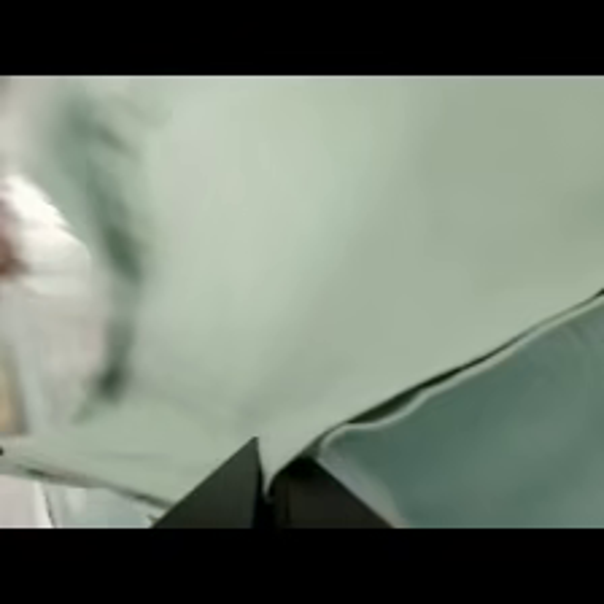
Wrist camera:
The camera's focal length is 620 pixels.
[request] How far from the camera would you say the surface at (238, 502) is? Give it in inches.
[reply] It's 5.6 in away.
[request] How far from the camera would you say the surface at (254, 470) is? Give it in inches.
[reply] It's 6.5 in away.
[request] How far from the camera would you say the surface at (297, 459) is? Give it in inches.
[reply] It's 6.8 in away.
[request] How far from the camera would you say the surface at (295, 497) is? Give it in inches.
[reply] It's 5.9 in away.
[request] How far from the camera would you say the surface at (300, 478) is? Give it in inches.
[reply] It's 6.2 in away.
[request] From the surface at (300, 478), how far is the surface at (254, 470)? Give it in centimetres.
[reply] The distance is about 1.4 cm.
